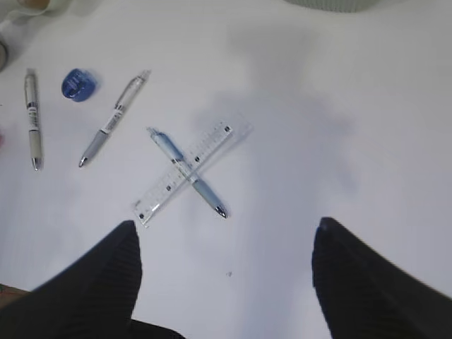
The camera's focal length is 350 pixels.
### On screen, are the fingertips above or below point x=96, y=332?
Above

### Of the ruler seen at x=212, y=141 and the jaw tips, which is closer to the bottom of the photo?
The jaw tips

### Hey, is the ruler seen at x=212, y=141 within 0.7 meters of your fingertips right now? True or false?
True

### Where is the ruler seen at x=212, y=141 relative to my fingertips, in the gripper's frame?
0.008 meters left, then 0.074 meters down, then 0.264 meters forward

